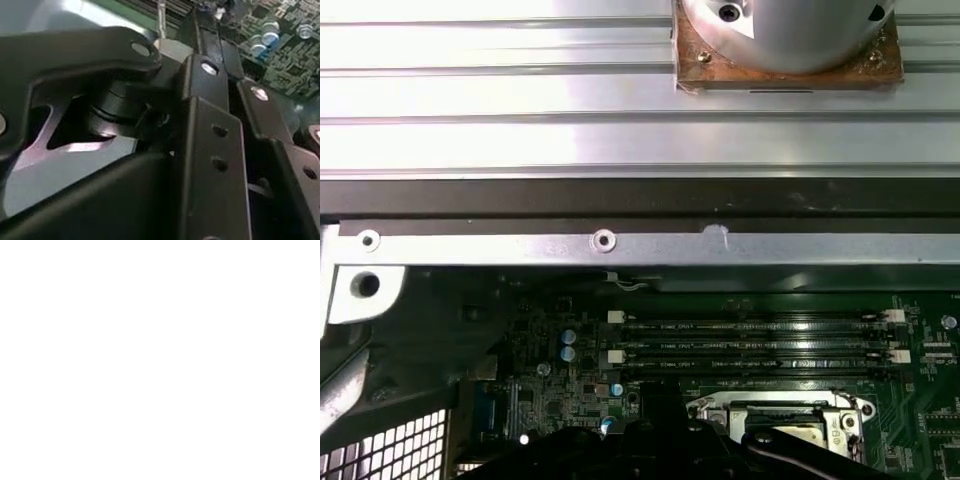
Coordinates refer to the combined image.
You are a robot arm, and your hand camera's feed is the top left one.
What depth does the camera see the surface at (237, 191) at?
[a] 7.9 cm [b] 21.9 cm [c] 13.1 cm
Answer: a
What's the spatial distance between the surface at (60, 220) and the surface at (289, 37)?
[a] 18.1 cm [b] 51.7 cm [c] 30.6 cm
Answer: a
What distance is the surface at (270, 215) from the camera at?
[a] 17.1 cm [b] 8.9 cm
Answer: b
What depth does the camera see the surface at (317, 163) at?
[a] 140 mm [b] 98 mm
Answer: b
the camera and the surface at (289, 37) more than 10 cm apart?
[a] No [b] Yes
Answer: b
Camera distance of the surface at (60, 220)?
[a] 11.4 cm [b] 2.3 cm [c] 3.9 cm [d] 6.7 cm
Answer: d
